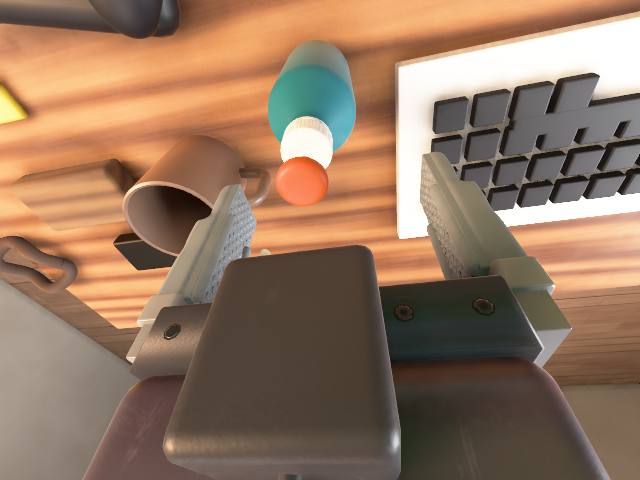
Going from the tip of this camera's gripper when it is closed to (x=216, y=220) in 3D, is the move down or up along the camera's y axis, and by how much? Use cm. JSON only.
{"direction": "down", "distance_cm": 1.8}

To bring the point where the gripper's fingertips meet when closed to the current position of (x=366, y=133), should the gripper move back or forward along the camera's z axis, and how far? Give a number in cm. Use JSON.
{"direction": "forward", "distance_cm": 13.7}

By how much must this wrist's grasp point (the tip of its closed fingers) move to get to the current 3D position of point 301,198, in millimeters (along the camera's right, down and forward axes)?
(-15, 8, -25)

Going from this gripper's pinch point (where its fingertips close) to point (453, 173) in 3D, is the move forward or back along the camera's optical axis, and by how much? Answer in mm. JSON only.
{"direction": "back", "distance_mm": 33}

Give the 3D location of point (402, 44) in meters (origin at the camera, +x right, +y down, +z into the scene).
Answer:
(0.070, -0.166, 0.240)

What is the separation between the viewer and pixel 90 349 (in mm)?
2209

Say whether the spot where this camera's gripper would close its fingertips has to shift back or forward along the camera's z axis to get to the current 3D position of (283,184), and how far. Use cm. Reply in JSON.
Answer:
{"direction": "back", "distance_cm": 3.0}

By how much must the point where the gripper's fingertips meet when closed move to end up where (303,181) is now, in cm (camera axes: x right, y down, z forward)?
(-1.3, 0.1, -3.2)

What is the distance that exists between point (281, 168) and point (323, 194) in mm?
22

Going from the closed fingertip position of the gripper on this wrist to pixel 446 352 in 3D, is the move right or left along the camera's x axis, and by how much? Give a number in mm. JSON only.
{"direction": "right", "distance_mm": 20}

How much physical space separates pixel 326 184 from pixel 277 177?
0.86 inches

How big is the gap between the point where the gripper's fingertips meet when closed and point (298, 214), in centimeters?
21.5

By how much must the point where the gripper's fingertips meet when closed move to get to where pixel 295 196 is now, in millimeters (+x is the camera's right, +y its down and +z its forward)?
(-17, 7, -26)

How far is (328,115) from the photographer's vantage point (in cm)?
16.7

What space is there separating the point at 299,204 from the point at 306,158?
22mm

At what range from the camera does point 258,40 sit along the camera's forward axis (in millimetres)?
241

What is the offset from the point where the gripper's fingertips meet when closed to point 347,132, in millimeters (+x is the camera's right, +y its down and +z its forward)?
(12, -45, 33)

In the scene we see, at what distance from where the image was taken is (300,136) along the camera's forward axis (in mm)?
144

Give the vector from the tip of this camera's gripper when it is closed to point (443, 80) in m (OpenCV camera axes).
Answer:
(0.100, -0.110, 0.086)

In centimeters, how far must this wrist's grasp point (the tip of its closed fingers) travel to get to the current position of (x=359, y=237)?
24.3
